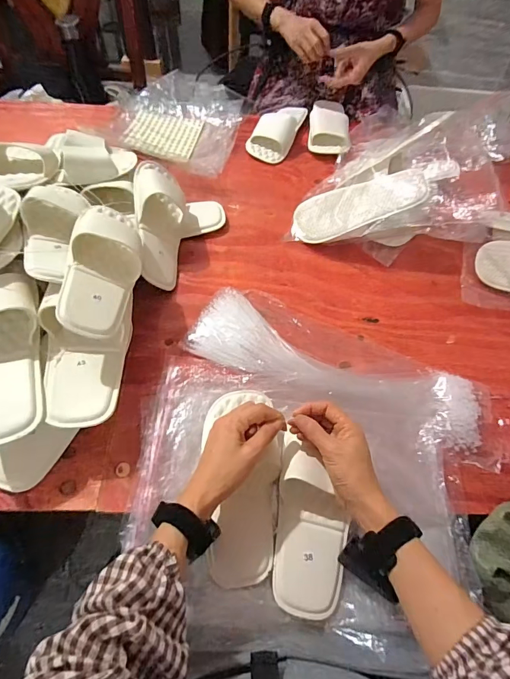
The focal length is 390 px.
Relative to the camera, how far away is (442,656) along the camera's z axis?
320mm

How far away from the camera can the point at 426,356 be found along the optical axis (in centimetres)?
61.4

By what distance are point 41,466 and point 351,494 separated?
383 millimetres

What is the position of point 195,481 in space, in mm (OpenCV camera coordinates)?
(-62, 148, 409)

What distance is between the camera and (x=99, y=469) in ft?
1.672

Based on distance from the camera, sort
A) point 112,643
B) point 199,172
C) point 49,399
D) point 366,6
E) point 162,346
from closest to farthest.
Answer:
point 112,643 → point 49,399 → point 162,346 → point 199,172 → point 366,6

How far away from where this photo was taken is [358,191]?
68.1 cm

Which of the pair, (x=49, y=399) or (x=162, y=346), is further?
(x=162, y=346)

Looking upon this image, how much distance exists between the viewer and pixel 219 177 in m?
0.803

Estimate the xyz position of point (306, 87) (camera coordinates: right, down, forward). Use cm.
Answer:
(13.1, -64.4, 98.1)

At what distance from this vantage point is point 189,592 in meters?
0.437

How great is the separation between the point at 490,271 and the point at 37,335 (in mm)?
738

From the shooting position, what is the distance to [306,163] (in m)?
0.856

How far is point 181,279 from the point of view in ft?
2.199

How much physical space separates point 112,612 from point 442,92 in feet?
4.686

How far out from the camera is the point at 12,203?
53.9cm

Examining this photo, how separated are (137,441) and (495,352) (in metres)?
0.566

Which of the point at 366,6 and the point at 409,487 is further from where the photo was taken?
the point at 366,6

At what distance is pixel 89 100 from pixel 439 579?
135.5cm

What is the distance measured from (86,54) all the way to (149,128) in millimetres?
434

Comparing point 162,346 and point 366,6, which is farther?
point 366,6

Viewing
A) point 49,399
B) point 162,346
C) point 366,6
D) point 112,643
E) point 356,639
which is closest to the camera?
point 112,643

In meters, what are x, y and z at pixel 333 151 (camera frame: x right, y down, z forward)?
(0.173, -0.416, 0.849)
